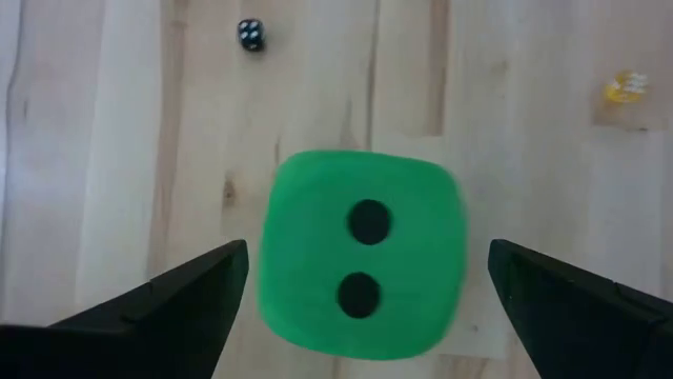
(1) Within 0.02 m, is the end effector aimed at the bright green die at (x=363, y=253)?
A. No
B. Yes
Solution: B
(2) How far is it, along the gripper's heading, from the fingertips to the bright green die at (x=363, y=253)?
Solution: 1.3 cm
